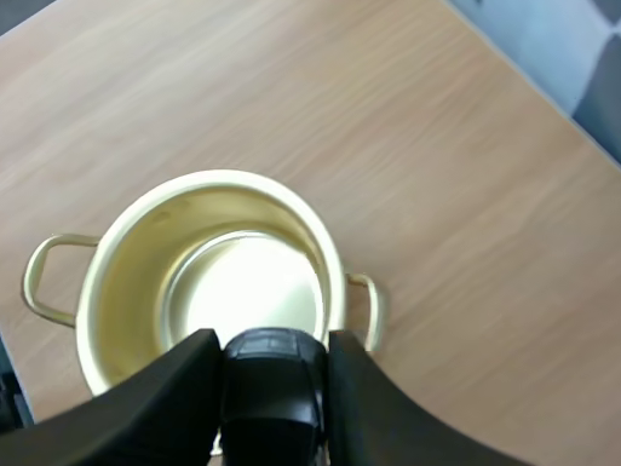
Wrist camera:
1. Distance of pixel (521, 41) from the lens (millimetres)? Answer in a sentence.
The picture puts pixel (521, 41) at a depth of 380 mm.
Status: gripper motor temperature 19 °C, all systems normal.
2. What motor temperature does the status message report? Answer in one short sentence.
The gripper motor temperature is 19 °C.
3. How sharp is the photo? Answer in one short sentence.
The photo is somewhat blurry, especially across the wood grain.
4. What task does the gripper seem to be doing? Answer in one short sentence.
It seems to be reaching toward or handling a pot on a wooden surface.
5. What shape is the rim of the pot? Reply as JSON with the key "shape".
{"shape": "round"}
